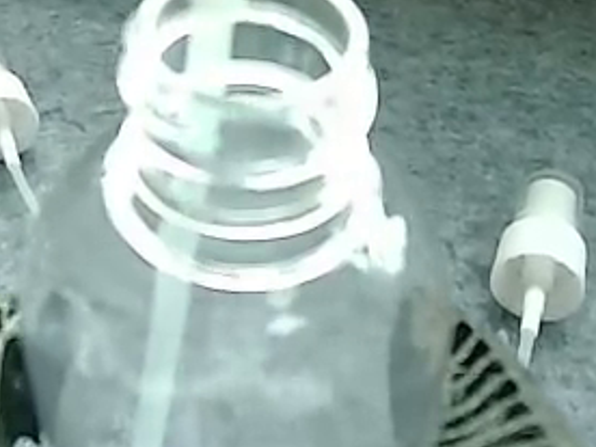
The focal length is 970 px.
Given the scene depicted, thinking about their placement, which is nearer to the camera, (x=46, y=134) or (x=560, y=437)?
(x=560, y=437)

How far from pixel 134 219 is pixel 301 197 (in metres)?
0.017

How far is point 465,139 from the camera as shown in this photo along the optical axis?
31.9 cm

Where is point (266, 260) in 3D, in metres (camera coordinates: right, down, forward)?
(-0.003, 0.004, 0.098)

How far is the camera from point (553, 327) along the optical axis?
0.270 metres

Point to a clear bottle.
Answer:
[217,318]

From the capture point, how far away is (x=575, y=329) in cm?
27.1

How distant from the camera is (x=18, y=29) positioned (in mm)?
334

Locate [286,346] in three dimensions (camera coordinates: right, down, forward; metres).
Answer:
(-0.001, 0.013, 0.103)

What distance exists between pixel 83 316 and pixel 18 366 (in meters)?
0.017

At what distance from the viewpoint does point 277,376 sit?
0.105 metres

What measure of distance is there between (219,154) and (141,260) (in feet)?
0.051

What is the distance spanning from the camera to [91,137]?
299mm

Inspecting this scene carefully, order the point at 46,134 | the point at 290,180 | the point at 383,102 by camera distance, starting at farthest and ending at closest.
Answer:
the point at 383,102 → the point at 46,134 → the point at 290,180

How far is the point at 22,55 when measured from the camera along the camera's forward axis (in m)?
0.324

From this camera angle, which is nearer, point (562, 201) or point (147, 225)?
point (147, 225)

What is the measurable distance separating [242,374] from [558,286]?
171mm

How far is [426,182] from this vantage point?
303mm
